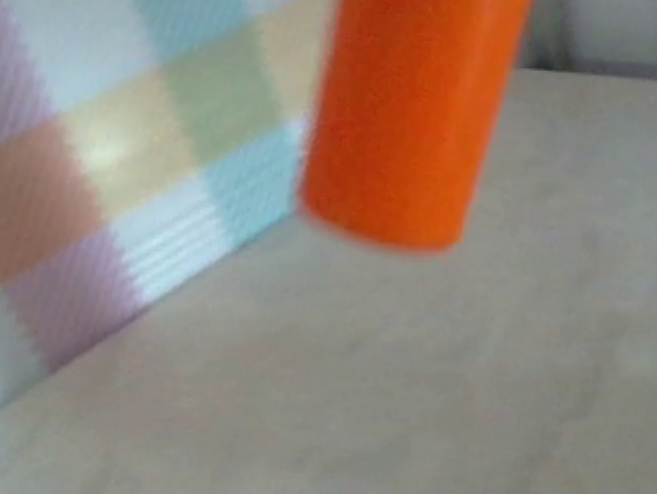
* **farther item, pixel (x=19, y=484) vs pixel (x=401, y=165):** pixel (x=19, y=484)
* **pixel (x=239, y=358) depth from viewpoint (millimeters):** 550
* **pixel (x=293, y=457) z distance from camera (millimeters):** 456
* **pixel (x=160, y=160) depth estimate (millimeters):** 624
* **viewer distance to pixel (x=653, y=349) (millimeters):** 451
* **camera depth of pixel (x=115, y=212) (millimeters):** 608
